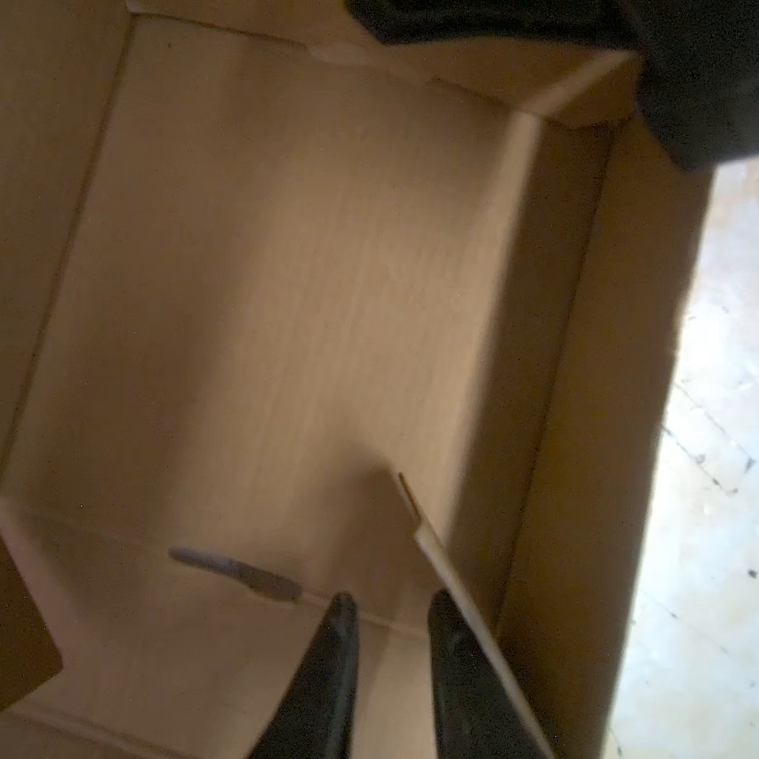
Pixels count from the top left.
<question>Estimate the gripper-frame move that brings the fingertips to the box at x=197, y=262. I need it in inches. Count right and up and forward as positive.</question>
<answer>(-2.3, 2.3, 2.7)</answer>
